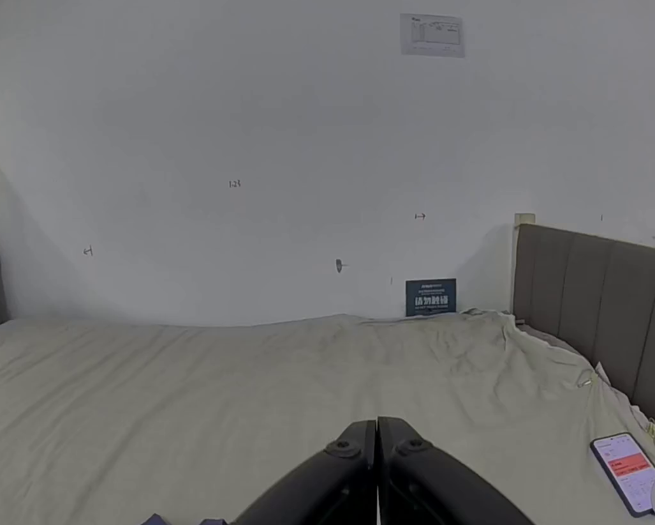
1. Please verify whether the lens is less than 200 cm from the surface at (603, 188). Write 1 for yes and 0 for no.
1
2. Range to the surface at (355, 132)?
Approx. 111.8 cm
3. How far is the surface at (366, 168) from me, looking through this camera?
Approx. 113.7 cm
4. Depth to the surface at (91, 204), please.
Approx. 121.2 cm
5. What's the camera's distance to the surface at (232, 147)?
Approx. 114.8 cm
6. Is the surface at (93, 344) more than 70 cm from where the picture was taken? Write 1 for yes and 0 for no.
1
